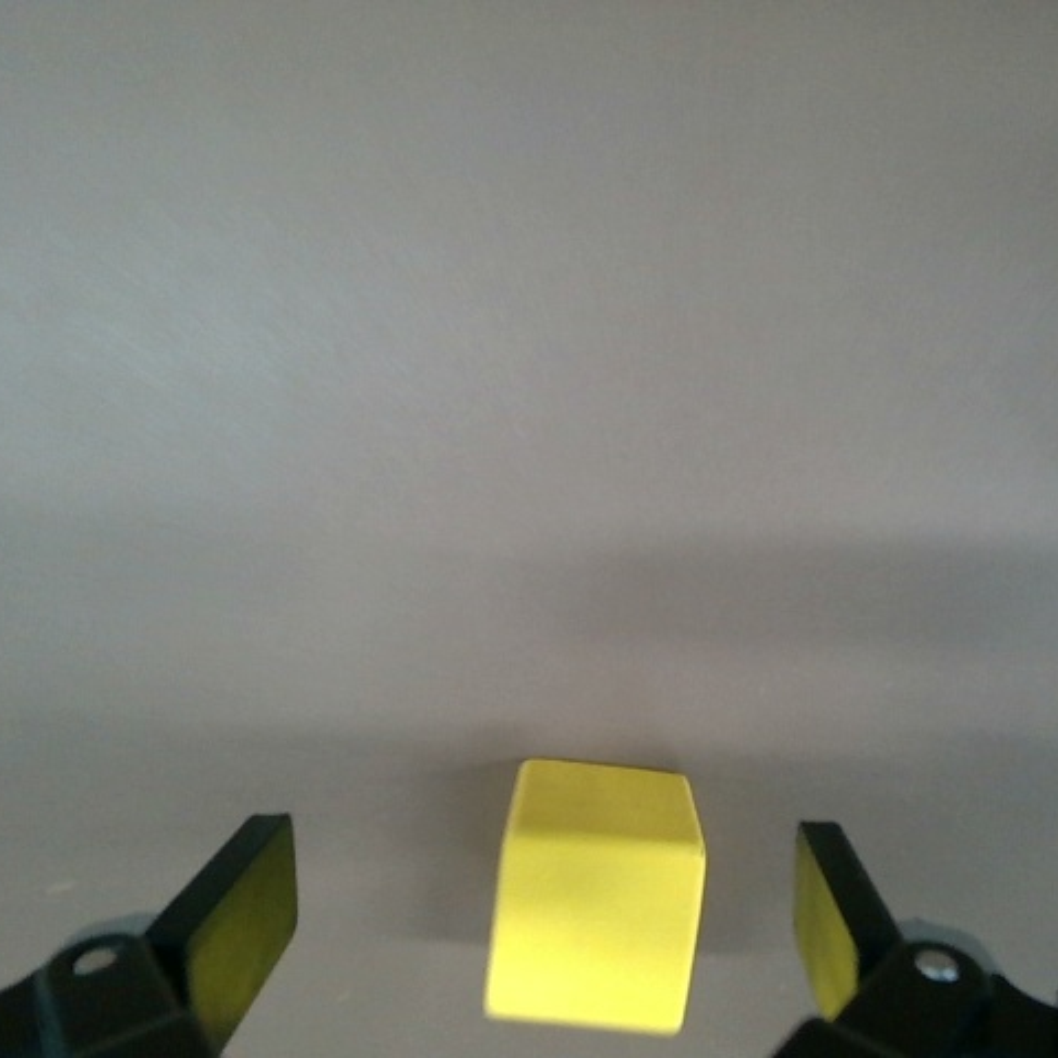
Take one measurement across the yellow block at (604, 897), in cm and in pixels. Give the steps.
True size ≈ 5.1 cm
Edges: (498, 886), (701, 908)
Size in the image = √((701 - 498)² + (908 - 886)²) = 204 px
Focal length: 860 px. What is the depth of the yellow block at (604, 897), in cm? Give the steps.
Distance from the camera = focal length × true size / size in the image = 860 × 5.1 / 204 = 21.5 cm
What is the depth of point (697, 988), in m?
0.262
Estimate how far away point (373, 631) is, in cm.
24.8
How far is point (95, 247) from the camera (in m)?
0.235
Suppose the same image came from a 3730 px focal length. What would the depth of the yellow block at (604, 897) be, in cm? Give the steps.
Distance from the camera = focal length × true size / size in the image = 3730 × 5.1 / 204 = 93.2 cm
